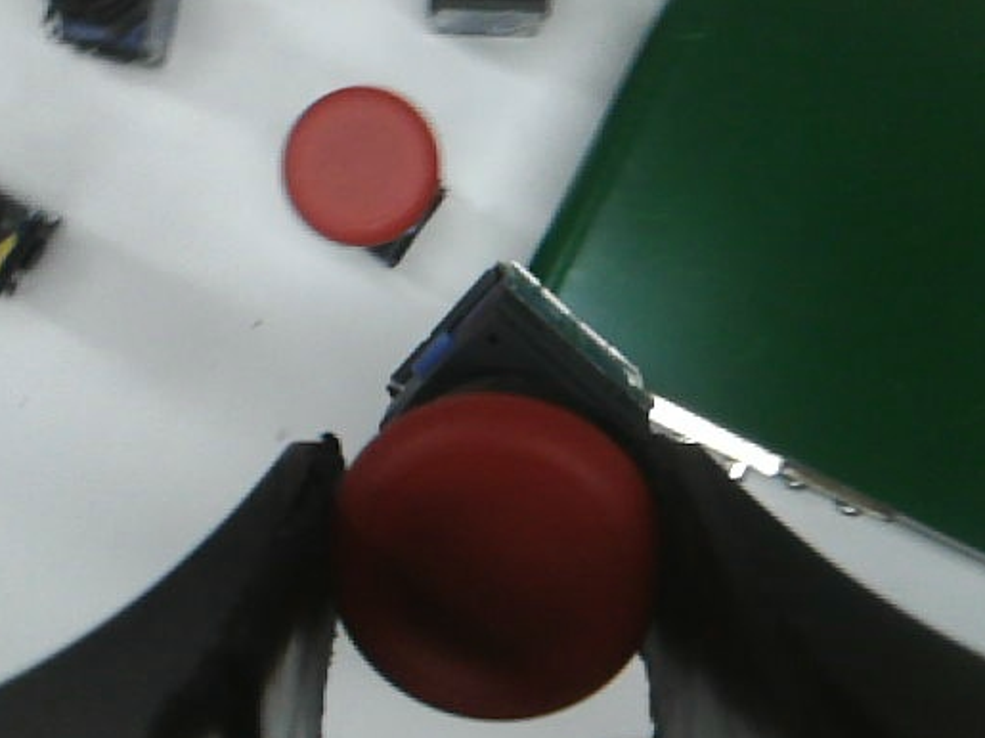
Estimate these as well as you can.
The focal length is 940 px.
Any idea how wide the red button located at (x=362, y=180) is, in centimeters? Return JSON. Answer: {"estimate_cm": 3.7}
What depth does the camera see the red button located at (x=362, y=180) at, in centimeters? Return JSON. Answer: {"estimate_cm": 22.5}
